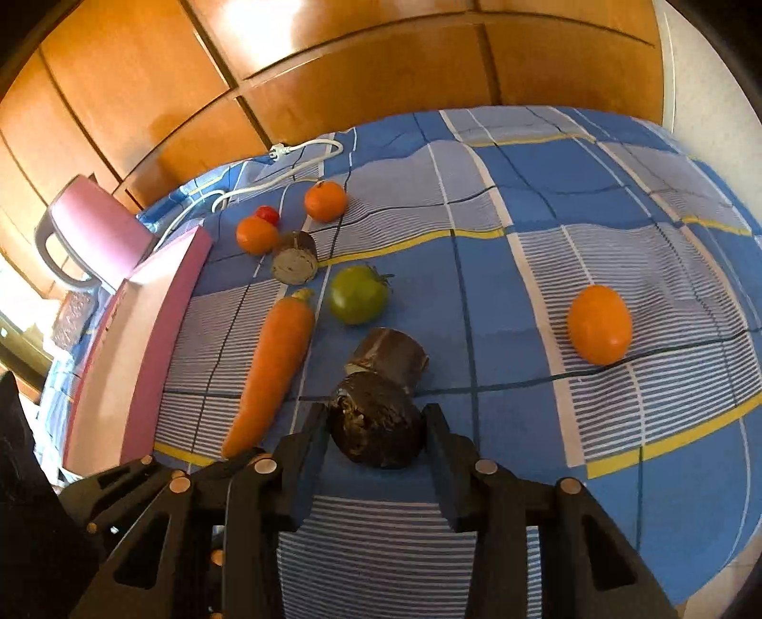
Write the position of the carrot relative to the camera as x, y, z, in mm, using the axes x right, y down, z forward. -> (-48, -1, 155)
